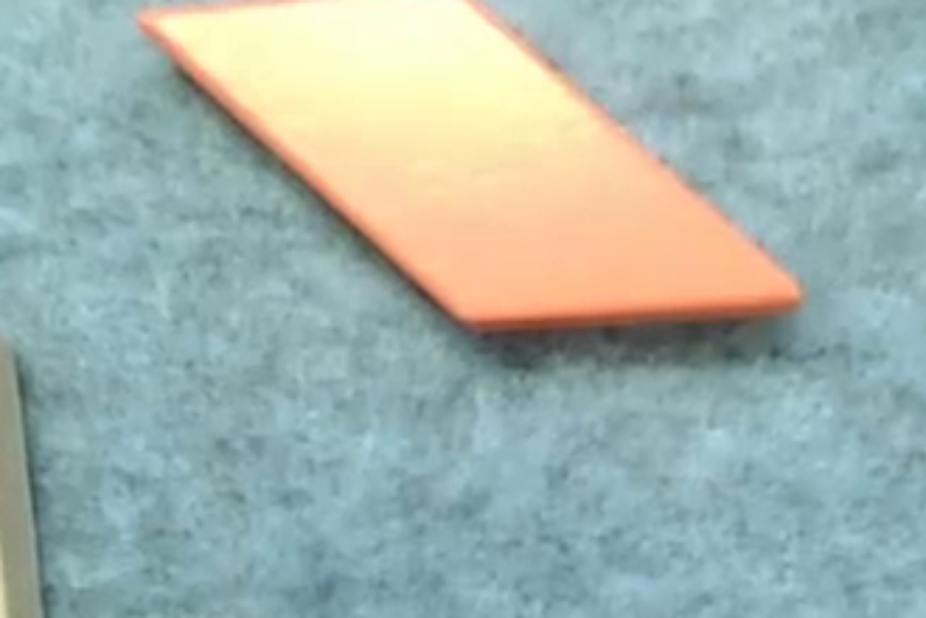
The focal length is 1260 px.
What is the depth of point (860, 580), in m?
0.14
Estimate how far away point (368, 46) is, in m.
0.13
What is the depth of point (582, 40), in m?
0.14
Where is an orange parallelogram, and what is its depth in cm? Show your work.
Location: (528, 214)
Endpoints: (387, 255), (549, 68)
Size in the image = √((549 - 387)² + (255 - 68)²) = 247 px
True size ≈ 2.5 cm
Depth = focal length × true size / size in the image = 1260 × 2.5 / 247 = 12.8 cm
